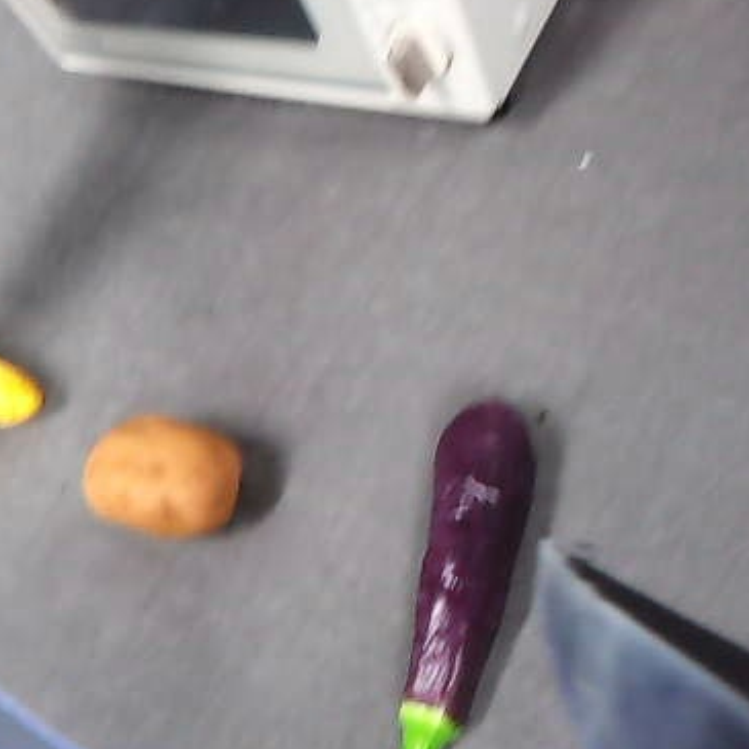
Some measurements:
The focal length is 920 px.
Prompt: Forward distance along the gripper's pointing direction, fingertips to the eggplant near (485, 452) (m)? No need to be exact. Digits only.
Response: 0.26

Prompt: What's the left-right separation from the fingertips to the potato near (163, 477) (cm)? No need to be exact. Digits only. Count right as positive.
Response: -5

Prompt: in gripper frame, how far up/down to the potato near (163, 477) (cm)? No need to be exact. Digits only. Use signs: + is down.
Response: 13

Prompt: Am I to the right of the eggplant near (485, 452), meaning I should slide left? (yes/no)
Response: no

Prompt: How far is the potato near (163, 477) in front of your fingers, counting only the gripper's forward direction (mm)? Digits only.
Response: 299

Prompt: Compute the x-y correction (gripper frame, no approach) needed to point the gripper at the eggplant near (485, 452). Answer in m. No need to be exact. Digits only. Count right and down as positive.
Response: (0.10, 0.10)

